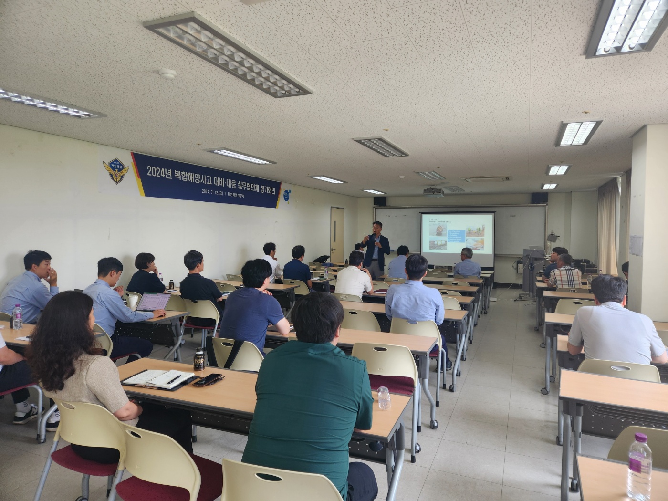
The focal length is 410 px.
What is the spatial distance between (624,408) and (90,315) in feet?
8.55

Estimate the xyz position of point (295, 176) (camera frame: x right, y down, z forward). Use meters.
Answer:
(-0.81, -1.55, 8.60)

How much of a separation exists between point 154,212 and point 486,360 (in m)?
5.22

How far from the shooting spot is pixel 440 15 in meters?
2.13

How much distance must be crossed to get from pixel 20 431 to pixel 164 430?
2015 millimetres

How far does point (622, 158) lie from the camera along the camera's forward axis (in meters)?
6.22

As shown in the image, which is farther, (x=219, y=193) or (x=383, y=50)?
(x=219, y=193)

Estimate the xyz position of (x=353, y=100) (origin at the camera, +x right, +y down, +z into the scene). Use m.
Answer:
(0.17, -1.30, 3.59)

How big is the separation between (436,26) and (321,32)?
2.09ft

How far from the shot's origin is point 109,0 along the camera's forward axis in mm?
2020

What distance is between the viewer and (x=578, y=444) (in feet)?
7.57

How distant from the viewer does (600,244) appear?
33.8ft

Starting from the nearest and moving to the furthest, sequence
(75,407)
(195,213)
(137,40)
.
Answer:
(75,407) < (137,40) < (195,213)

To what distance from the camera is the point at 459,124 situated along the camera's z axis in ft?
14.4

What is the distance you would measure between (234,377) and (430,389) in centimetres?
243

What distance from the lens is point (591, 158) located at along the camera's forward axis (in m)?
6.27

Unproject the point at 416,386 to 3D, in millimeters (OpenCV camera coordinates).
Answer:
(588, 968, 2928)

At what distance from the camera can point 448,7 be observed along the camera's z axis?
6.74 ft

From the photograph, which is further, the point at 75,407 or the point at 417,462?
the point at 417,462

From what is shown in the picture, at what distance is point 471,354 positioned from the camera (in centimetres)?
539

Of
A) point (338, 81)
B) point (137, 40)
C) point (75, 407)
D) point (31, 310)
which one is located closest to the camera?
point (75, 407)

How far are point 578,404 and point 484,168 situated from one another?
5.93 m
